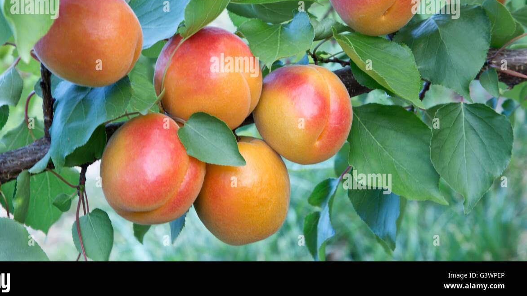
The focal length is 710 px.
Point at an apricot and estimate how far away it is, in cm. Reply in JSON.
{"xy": [150, 171], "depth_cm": 34.3}
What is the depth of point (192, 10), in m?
0.34
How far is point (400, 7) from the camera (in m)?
0.39
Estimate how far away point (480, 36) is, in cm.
41.7
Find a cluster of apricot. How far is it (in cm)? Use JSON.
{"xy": [189, 91], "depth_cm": 36.0}
